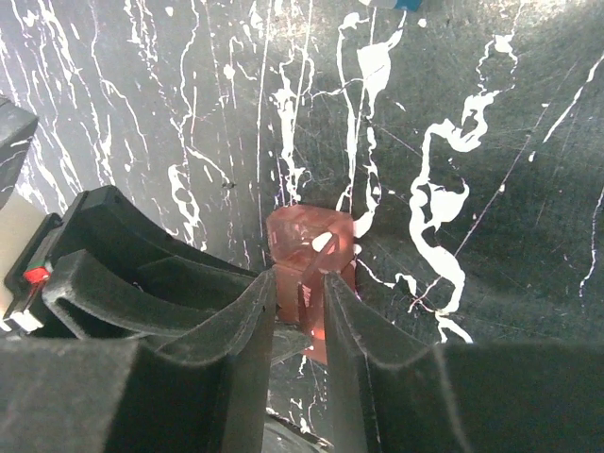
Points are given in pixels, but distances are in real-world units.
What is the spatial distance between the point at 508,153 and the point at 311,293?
0.337 ft

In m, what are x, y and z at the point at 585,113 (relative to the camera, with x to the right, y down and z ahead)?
(0.088, -0.036, 0.114)

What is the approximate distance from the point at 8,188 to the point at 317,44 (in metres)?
0.133

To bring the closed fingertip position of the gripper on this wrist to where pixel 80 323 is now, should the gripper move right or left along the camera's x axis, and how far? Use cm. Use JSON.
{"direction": "left", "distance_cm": 7.7}

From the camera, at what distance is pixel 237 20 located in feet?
0.568

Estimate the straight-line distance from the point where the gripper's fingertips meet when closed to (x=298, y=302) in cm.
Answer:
3.7

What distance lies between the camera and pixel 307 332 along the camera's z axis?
0.191 metres

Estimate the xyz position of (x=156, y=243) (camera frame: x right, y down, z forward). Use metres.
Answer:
(-0.072, 0.007, 0.181)

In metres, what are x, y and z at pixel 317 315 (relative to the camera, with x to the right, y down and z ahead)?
(0.008, 0.043, 0.188)

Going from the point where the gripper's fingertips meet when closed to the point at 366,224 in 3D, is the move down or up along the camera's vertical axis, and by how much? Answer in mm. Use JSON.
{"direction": "up", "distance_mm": 23}

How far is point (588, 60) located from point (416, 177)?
2.57 inches

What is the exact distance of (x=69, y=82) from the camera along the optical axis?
0.280 metres

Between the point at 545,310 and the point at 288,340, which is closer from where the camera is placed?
the point at 545,310

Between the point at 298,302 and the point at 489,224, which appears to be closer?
the point at 489,224

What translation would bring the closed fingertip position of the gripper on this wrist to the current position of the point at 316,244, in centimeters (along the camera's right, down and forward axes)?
(0.8, -1.3, 2.3)

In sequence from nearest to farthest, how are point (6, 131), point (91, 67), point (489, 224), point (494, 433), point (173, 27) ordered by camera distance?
point (494, 433) → point (6, 131) → point (489, 224) → point (173, 27) → point (91, 67)

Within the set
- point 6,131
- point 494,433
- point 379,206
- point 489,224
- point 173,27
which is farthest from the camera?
point 173,27

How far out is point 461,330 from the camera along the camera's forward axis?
0.561 ft

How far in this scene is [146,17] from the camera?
0.206 metres

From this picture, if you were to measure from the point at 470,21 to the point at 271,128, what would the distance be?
9.9cm

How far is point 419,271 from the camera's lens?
6.73 inches

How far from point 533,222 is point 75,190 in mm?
373

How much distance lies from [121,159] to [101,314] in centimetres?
18.7

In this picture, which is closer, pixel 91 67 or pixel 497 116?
pixel 497 116

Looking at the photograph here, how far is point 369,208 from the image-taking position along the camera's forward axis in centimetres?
17.3

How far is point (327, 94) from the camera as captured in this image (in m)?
0.162

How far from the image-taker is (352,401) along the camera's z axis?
6.4 centimetres
